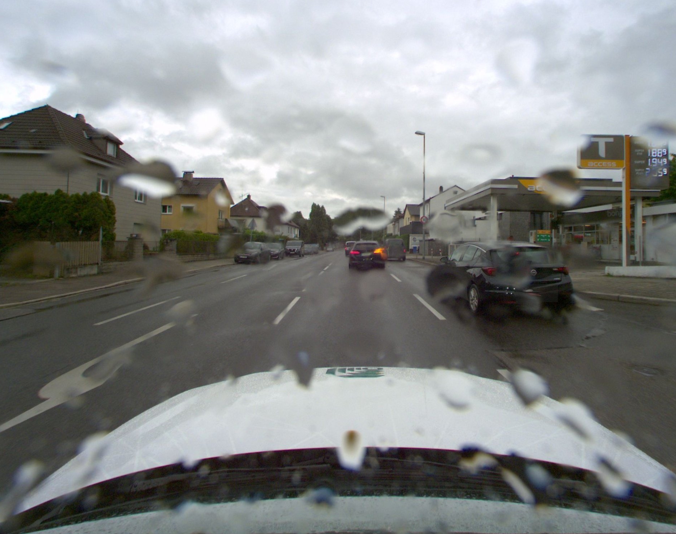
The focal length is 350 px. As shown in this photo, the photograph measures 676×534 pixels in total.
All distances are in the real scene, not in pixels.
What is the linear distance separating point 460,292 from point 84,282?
11.8 m

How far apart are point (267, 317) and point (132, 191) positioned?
23.8 metres

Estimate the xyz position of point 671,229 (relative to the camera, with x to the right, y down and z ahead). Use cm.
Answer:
(2003, -220, 2015)

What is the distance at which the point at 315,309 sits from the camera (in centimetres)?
759

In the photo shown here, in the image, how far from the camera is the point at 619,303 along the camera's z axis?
23.8ft

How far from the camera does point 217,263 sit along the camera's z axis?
21691 mm

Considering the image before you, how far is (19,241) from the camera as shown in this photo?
573 inches

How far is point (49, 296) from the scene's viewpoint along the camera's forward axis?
31.4ft

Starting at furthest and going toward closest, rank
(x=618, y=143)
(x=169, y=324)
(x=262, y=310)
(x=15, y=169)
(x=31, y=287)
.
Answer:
(x=15, y=169), (x=618, y=143), (x=31, y=287), (x=262, y=310), (x=169, y=324)

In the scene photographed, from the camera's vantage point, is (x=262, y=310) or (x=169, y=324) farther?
(x=262, y=310)

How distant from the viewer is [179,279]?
13931 millimetres

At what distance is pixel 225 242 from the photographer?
29714mm

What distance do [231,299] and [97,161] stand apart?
18404 mm

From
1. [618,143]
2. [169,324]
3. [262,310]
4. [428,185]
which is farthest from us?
[428,185]

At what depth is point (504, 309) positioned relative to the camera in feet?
19.7

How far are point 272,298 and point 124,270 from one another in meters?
10.5

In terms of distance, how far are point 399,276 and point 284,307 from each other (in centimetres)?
722

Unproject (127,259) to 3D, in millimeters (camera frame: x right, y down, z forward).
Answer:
(-9543, -388, 16278)

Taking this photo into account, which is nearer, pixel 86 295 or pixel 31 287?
pixel 86 295

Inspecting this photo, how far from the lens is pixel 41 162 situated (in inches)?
777

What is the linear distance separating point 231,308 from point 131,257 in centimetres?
1123

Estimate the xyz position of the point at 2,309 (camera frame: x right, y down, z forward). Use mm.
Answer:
(-7351, 896, 8040)

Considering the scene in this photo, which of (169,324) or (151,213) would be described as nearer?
(169,324)
